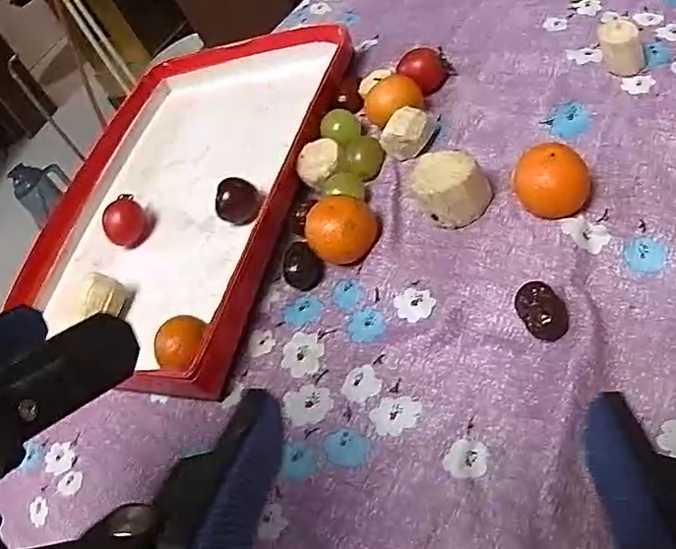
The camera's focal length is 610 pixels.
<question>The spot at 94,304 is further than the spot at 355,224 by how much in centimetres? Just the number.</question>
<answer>5.0</answer>
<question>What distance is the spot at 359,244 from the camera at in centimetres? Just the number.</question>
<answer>30.1</answer>
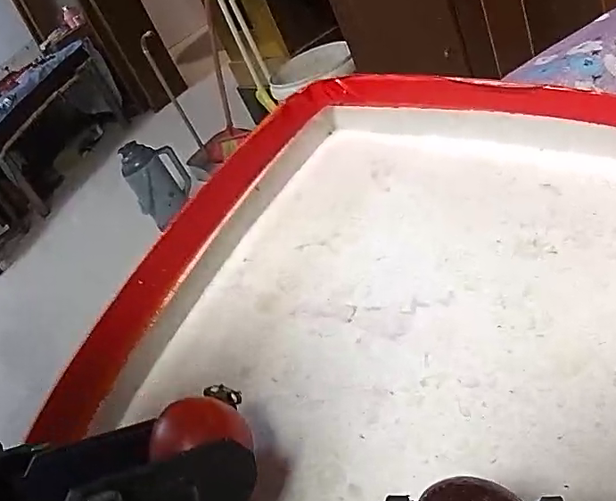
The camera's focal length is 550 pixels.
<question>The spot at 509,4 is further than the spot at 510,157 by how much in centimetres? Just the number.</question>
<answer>100.5</answer>
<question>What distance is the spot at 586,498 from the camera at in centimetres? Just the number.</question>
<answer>11.5</answer>
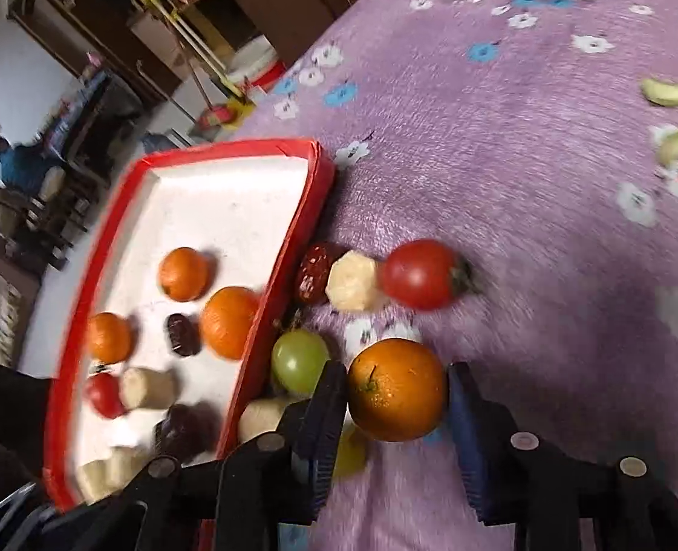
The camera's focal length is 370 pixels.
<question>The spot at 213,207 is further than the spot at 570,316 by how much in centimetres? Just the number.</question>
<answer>12.4</answer>
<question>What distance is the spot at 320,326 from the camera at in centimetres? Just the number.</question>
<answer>17.5</answer>
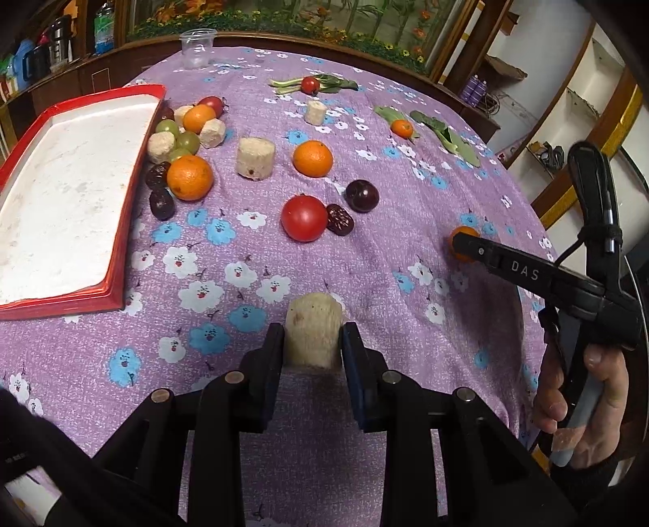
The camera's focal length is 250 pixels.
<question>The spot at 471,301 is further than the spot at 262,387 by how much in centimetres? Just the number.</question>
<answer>11.9</answer>
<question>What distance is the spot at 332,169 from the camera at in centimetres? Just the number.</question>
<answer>23.5</answer>
